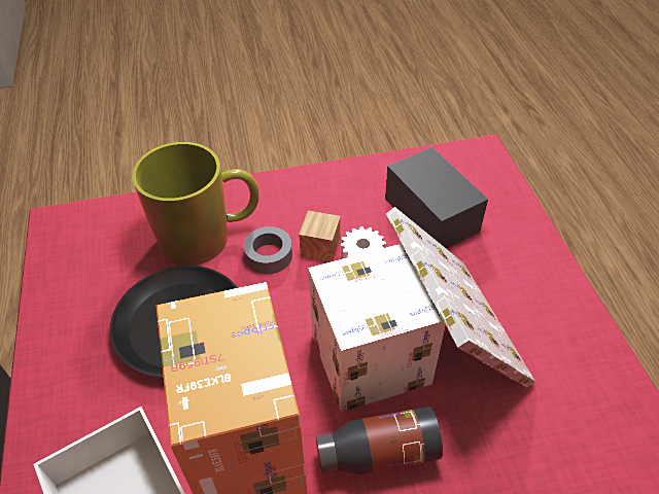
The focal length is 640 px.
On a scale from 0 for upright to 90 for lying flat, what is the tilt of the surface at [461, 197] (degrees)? 90°
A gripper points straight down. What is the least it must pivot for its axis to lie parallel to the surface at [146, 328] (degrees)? 90°
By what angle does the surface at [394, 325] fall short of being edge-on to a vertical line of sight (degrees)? 90°
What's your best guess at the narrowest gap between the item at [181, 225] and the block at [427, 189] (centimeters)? 14.6cm
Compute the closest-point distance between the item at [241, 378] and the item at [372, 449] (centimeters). 2.0cm
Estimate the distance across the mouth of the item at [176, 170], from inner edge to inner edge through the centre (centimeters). 7.9cm
